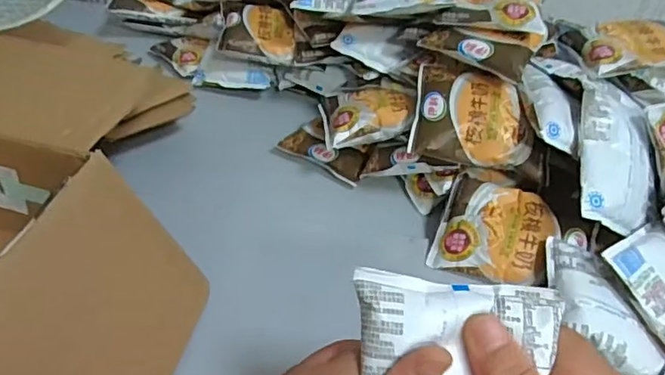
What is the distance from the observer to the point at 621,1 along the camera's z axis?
2.480ft

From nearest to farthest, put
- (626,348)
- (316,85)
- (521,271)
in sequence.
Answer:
(626,348) < (521,271) < (316,85)

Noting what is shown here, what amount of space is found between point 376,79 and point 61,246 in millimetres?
360

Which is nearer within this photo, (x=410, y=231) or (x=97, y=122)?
(x=97, y=122)

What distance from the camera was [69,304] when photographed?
33.4 centimetres

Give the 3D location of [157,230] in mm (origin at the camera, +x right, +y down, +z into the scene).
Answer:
(-129, 32, 413)

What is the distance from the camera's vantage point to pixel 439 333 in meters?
0.251

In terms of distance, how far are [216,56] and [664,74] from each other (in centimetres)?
48.3

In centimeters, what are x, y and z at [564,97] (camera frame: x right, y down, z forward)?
(20.8, -8.1, 50.2)

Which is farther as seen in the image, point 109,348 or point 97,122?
point 97,122

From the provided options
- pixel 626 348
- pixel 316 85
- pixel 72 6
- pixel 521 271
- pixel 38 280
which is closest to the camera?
pixel 38 280

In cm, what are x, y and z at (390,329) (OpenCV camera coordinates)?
(2.6, 6.3, 24.9)

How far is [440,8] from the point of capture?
53.6 centimetres

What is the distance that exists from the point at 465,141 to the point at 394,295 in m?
0.279

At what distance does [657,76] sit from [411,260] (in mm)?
294

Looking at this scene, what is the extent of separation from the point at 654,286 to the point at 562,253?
0.223 feet

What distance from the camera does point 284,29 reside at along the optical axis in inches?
25.64

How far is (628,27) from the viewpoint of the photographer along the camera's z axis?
0.541 metres

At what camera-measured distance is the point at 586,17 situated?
76.5 cm

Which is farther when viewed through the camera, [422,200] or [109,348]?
[422,200]

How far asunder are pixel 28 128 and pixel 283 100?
33.4 centimetres

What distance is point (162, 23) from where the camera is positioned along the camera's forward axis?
74.6 cm

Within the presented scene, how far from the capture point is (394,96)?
0.556 meters
